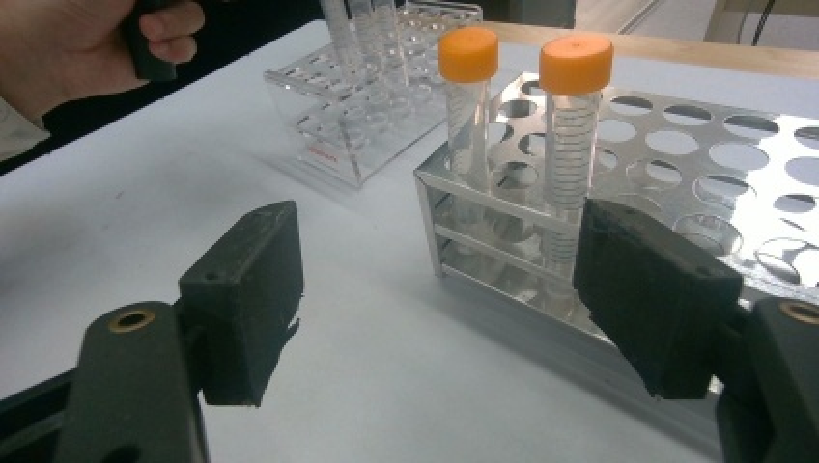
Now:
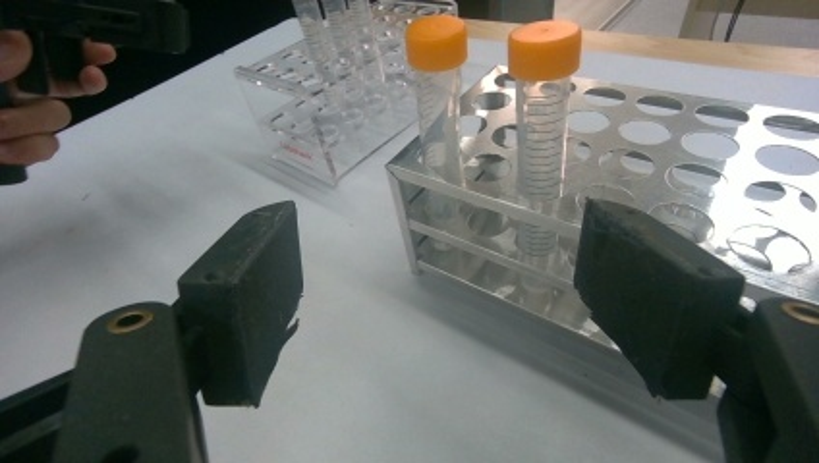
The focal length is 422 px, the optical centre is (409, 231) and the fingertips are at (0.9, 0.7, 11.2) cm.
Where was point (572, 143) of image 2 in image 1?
[600, 153]
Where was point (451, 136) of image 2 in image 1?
[478, 143]
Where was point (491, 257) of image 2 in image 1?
[513, 262]
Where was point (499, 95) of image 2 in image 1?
[525, 103]
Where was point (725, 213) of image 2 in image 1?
[754, 225]
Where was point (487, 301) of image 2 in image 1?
[509, 305]
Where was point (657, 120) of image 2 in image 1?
[684, 130]
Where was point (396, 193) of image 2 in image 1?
[423, 198]
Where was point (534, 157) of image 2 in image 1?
[562, 167]
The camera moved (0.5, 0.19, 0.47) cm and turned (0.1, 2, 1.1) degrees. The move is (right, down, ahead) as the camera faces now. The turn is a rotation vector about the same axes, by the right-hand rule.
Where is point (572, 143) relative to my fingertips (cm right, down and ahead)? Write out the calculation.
Same point in image 1: (600, 153)
Lens distortion: small
With the camera's turn undone = (600, 153) rotated by (-0.1, -2, -1.1) degrees = (581, 151)
Disparity in x = 581 - 572 = 9 px, too small to triangulate
Depth: about 17.0 cm
Right of the camera = (x - centre x) * depth / focal length = (572 - 409) * 17.0 / 422 = 6.6 cm
Down from the camera = (y - centre y) * depth / focal length = (143 - 231) * 17.0 / 422 = -3.5 cm
Offset = (right, down, depth) - fingertips = (6.6, -3.5, 17.0) - (0.9, 0.7, 11.2) = (5.7, -4.2, 5.8) cm
Is that point where the fingertips would close? no
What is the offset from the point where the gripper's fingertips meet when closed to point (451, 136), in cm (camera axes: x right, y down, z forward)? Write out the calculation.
Same point in image 1: (478, 143)
Lens distortion: small, but the parallax is too slight for a reliable depth
Depth: about 16.5 cm
Right of the camera = (x - centre x) * depth / focal length = (451 - 409) * 16.5 / 422 = 1.6 cm
Down from the camera = (y - centre y) * depth / focal length = (136 - 231) * 16.5 / 422 = -3.7 cm
Offset = (right, down, depth) - fingertips = (1.6, -3.7, 16.5) - (0.9, 0.7, 11.2) = (0.7, -4.4, 5.3) cm
Is that point where the fingertips would close? no
